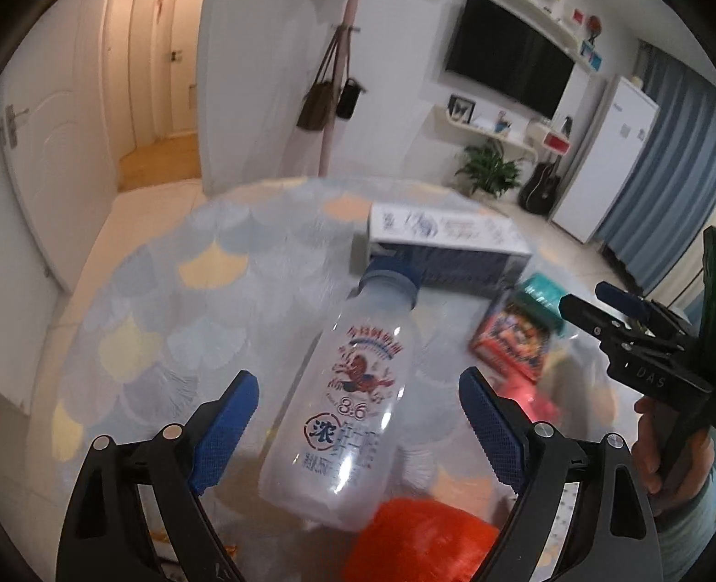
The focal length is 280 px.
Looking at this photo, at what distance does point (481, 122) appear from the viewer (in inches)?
61.28

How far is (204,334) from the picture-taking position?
170 mm

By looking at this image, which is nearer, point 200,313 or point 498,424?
point 498,424

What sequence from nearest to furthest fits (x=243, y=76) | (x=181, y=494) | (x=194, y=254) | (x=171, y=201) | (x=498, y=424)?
(x=181, y=494), (x=498, y=424), (x=194, y=254), (x=243, y=76), (x=171, y=201)

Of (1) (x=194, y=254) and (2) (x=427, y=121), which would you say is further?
(2) (x=427, y=121)

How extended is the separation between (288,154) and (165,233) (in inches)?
57.99

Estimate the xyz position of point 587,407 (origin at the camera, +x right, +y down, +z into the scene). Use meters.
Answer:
(0.210, 0.105, 0.178)

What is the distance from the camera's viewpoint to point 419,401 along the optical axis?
0.17 meters

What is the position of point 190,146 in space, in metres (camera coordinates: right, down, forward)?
(-1.482, -1.289, 1.940)

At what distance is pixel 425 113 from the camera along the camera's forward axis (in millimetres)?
1460

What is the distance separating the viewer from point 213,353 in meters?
0.16

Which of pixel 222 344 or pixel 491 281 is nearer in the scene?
pixel 222 344

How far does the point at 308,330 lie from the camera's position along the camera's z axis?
7.40 inches

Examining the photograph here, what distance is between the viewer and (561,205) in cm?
201.0

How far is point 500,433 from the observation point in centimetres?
7.0

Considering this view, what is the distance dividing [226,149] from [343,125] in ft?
2.23

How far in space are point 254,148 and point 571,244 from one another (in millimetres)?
2635

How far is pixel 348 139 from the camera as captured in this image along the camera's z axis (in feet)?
4.96

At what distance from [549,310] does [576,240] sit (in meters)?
2.79

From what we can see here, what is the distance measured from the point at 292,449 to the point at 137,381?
0.12 metres

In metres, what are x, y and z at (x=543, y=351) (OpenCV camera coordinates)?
(0.148, 0.047, 0.188)

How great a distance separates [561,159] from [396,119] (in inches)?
65.68

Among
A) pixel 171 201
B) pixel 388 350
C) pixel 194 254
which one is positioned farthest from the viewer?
pixel 171 201
